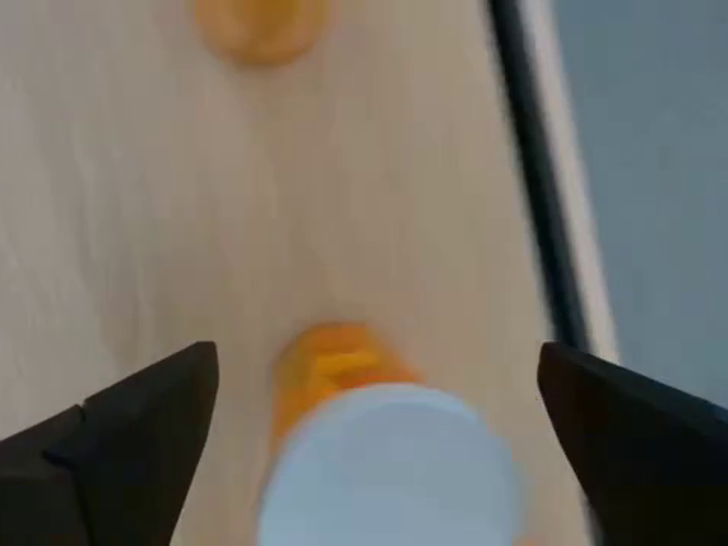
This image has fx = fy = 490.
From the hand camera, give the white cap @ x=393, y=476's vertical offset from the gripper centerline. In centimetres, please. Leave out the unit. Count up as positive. -0.5
